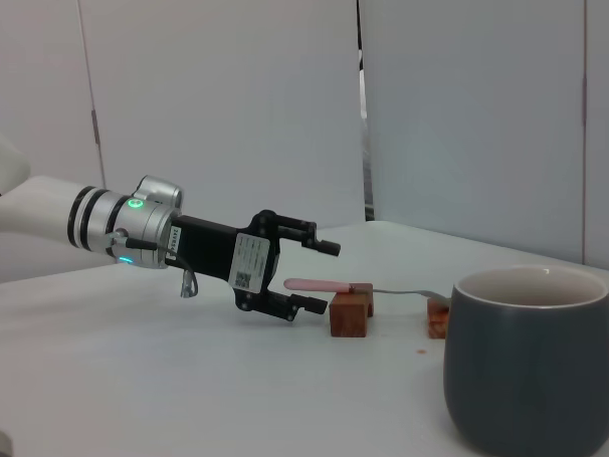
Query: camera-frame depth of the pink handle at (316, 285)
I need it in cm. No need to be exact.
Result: About 54 cm
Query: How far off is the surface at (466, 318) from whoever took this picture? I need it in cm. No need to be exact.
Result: About 32 cm
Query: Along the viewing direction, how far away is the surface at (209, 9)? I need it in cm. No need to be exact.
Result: About 85 cm
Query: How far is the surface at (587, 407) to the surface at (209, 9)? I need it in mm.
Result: About 724 mm
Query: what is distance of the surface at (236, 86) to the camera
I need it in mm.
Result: About 883 mm
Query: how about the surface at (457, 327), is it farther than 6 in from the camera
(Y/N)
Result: Y
